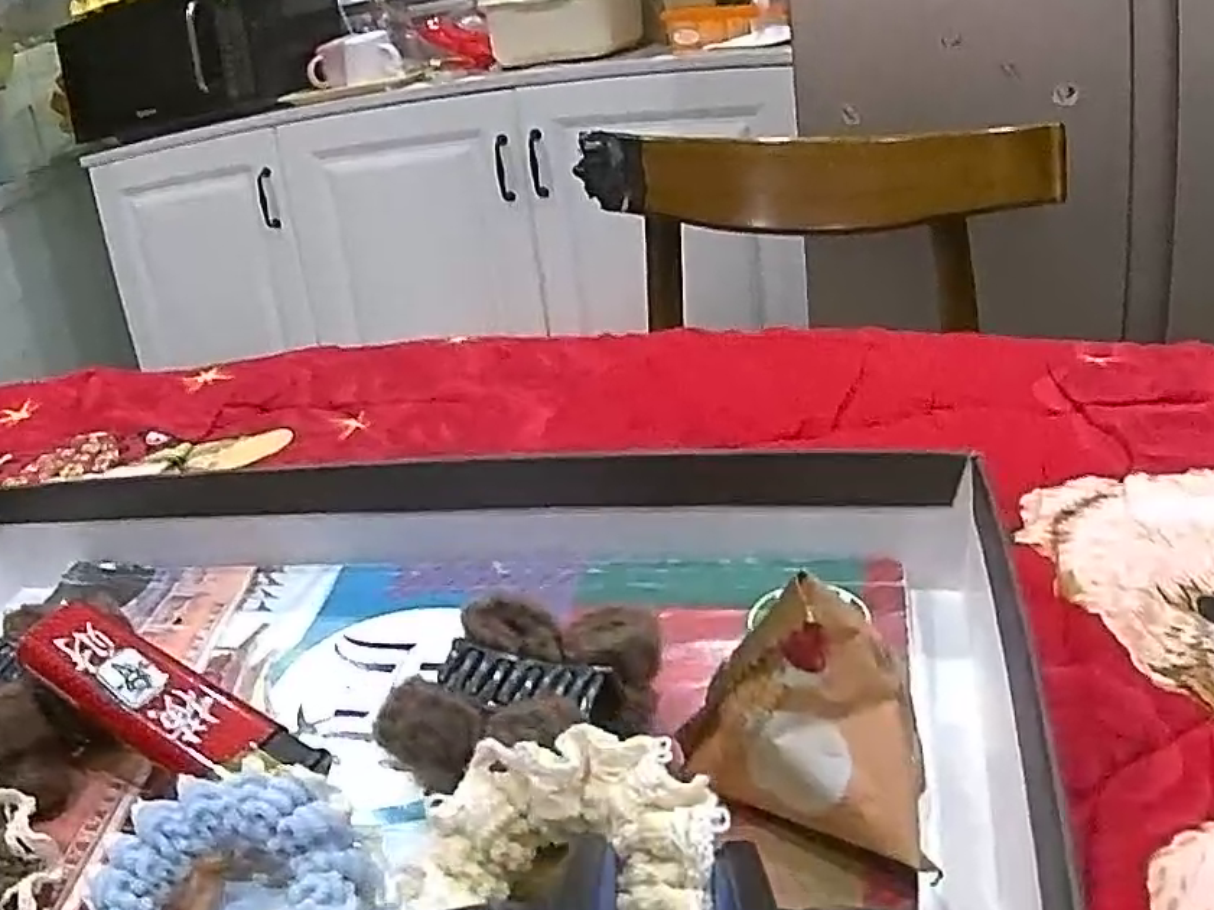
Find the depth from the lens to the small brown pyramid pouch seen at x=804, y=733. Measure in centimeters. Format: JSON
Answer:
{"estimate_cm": 18.9}
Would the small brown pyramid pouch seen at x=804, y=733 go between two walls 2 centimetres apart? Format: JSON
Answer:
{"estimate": false}
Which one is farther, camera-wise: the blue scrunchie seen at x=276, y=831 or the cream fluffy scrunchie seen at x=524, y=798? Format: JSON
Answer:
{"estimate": "blue scrunchie"}
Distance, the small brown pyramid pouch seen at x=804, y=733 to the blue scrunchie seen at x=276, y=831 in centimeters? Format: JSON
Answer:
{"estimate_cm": 10.2}
